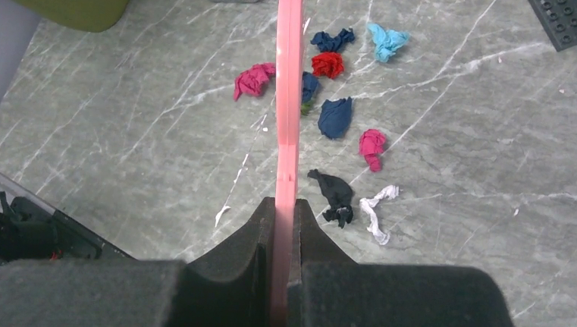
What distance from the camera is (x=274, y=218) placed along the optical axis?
0.388 feet

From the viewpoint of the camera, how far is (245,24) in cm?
50.6

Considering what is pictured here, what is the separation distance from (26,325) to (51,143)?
671mm

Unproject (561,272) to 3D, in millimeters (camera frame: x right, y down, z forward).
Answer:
(301, 120, 348)

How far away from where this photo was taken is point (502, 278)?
0.363 m

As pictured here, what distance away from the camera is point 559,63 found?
1.242 feet

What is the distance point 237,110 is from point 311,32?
155mm

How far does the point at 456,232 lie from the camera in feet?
1.258

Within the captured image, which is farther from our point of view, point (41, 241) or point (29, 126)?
point (29, 126)

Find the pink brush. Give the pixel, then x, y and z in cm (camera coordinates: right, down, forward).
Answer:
(289, 74), at (0.0, -3.7, 13.7)

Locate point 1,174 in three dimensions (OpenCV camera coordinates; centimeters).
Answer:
(-51.2, 2.0, 59.9)

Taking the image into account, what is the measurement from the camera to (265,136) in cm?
46.9

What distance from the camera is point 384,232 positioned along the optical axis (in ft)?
1.332

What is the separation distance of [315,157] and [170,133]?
0.233m

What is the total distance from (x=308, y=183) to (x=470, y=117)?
0.722ft

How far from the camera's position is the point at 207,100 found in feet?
1.656

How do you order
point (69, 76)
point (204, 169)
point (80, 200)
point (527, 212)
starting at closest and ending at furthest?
point (527, 212) → point (204, 169) → point (80, 200) → point (69, 76)

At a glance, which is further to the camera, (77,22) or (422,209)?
(77,22)
